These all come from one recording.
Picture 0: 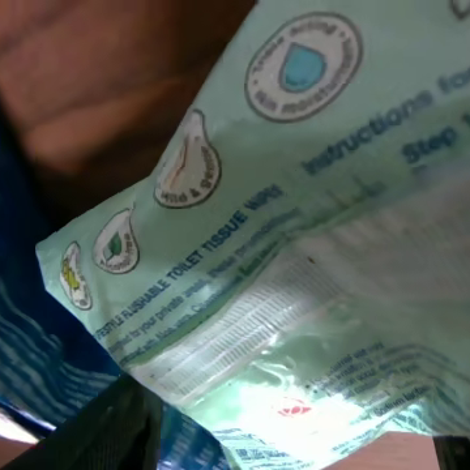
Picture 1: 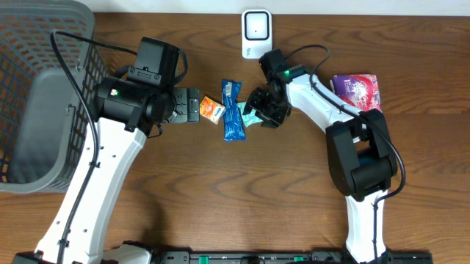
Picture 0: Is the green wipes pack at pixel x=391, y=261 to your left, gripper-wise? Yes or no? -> no
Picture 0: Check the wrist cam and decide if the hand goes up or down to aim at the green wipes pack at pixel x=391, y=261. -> Should be up.
